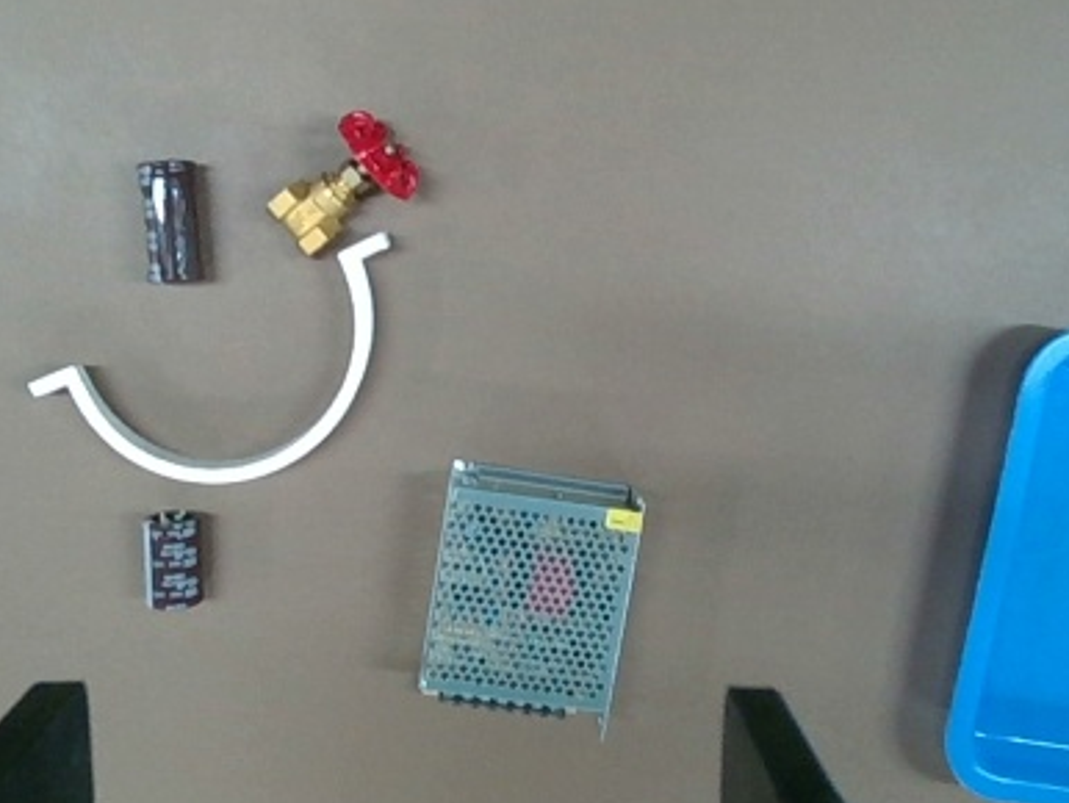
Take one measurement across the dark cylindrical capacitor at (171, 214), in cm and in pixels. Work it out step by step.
True span ≈ 6.0 cm
Edge pixels: (167, 162), (177, 280)
Span in pixels = sqrt((177 - 167)^2 + (280 - 162)^2) = 118 px
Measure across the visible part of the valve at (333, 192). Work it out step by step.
True span ≈ 7.1 cm
Edge pixels: (289, 230), (395, 141)
Span in pixels = sqrt((395 - 289)^2 + (230 - 141)^2) = 138 px
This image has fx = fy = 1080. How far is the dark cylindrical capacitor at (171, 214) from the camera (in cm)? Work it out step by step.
Distance from the camera = focal length * true span / span in pixels = 1080 * 6.0 / 118 = 54.9 cm
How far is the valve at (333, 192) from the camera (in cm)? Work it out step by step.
Distance from the camera = focal length * true span / span in pixels = 1080 * 7.1 / 138 = 55.6 cm
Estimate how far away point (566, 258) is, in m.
0.575
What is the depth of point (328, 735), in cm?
59.5
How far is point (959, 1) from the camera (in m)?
0.572
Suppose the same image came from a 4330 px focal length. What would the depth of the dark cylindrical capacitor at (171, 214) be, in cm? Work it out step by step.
Distance from the camera = focal length * true span / span in pixels = 4330 * 6.0 / 118 = 220.2 cm
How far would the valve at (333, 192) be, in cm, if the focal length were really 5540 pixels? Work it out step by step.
Distance from the camera = focal length * true span / span in pixels = 5540 * 7.1 / 138 = 285.0 cm
